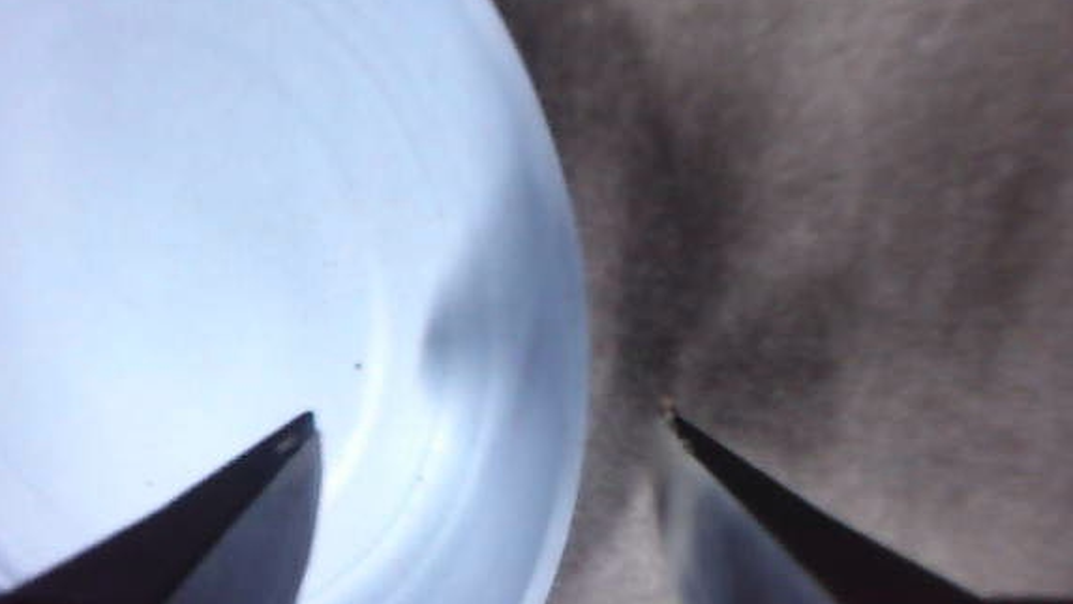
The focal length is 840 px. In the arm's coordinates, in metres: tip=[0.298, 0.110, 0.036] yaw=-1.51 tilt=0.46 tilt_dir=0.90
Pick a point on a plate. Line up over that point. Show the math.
Plate: pixel (100, 162)
Going straight down, the gripper lands at: (538, 437)
Error right in the image: about -0.094 m
Error up in the image: about 0.047 m
Image right, in the arm's axes = (cos(yaw), sin(yaw)) = (cos(-1.51), sin(-1.51)) = (0.061, -0.998)
Image up, in the arm's axes = (-sin(yaw), cos(yaw)) = (0.998, 0.061)
Move = error right * image right + error up * image up = -0.094 * (0.061, -0.998) + 0.047 * (0.998, 0.061) = (0.041, 0.097) m
New position = tip + move = (0.298, 0.110) + (0.041, 0.097) = (0.339, 0.207) m
Distance to move = sqrt(0.041^2 + 0.097^2) = 0.105 m
Lined up to begin with (within 0.02 m)? 0.105 >= 0.02, so no
